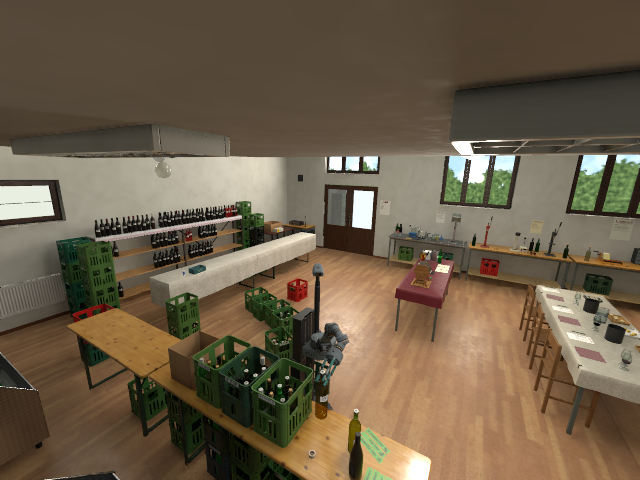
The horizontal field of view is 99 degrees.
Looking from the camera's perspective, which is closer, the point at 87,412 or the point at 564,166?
the point at 87,412

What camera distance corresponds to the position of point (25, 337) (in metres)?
4.084

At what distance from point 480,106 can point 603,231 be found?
7.925 metres

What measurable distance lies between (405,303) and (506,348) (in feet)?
5.856

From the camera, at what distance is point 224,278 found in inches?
202.86

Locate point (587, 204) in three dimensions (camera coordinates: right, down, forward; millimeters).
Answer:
(6105, -810, 6292)

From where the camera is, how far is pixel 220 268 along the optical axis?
503.8 centimetres

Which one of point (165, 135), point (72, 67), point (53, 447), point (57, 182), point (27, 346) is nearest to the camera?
point (72, 67)

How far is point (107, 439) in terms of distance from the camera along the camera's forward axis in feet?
8.470

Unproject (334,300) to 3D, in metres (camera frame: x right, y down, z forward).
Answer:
(0.292, 1.217, 5.545)

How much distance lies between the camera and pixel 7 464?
2.343 m

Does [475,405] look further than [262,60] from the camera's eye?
Yes

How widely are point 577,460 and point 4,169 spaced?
758.1cm

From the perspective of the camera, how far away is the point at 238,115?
65.7 cm

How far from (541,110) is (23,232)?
610.3 cm

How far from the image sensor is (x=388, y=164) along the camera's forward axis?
7794mm

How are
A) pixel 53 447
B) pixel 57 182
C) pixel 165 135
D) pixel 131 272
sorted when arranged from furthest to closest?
pixel 131 272
pixel 57 182
pixel 53 447
pixel 165 135

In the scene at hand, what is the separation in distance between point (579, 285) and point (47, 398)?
367.36 inches

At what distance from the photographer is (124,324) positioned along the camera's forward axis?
3.084 m

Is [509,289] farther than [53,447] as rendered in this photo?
Yes

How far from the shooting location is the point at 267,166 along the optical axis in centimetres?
866.4

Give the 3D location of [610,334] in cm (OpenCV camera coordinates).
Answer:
(317.8, 103.4, 301.6)

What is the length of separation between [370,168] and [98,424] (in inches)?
318.79
